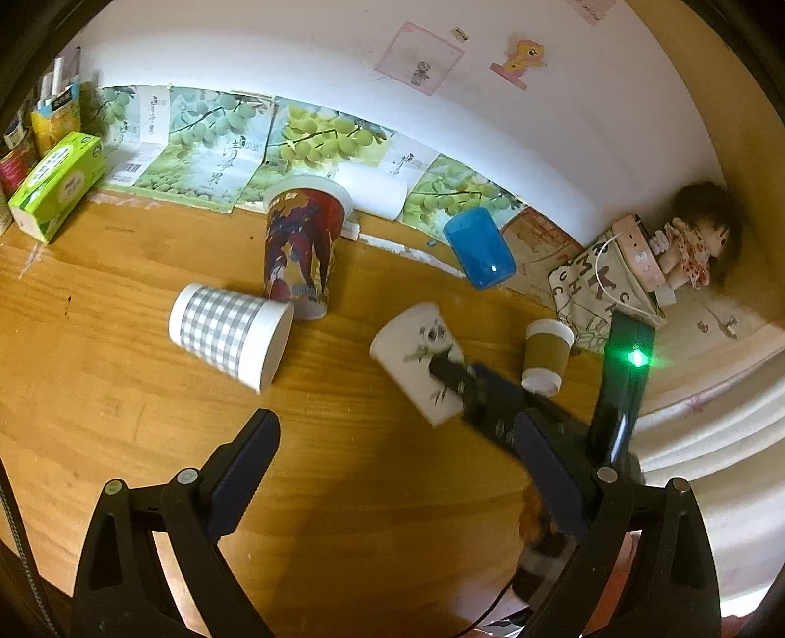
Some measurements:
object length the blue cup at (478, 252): 0.11 m
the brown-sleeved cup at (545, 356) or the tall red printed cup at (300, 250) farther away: the brown-sleeved cup
